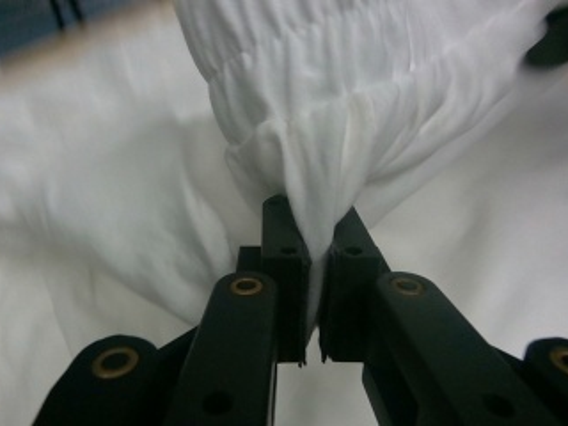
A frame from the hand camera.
what's the gap in depth from point (270, 80) to point (57, 107)
(Unit: mm) Leave out the unit. -> 200
Report the point-to-point distance between point (425, 105) and point (9, 82). (Unit: mm) Leave out the unit. -> 348
Guess how far point (341, 213) is from the lens. (Unit: mm) Leave out the unit. -> 96
What's the depth to point (425, 105)? (Unit: mm) Leave out the unit. -> 137
How far apart are point (270, 80) and point (57, 107) in real space, point to point? (Unit: mm) Leave out the unit. -> 275
Given point (300, 300) and point (325, 61), return the one farther from the camera. -> point (325, 61)
What's the depth to point (9, 82)? (Unit: mm) Leave out the unit. -> 321
